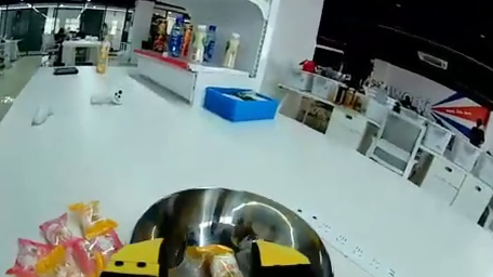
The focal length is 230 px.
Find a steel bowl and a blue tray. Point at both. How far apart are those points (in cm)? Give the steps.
Steel bowl: pixel (212, 215), depth ≈ 25.8 cm
Blue tray: pixel (231, 109), depth ≈ 83.6 cm
Difference in the image plane ≈ 19.4 cm
Depth difference = 83.6 - 25.8 = 57.8 cm
Total distance = sqrt(difference in the image plane^2 + depth difference^2) = sqrt(19.4^2 + 57.8^2) = 61.0 cm
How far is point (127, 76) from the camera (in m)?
1.301
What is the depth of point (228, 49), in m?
1.061
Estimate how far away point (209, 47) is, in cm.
120.0
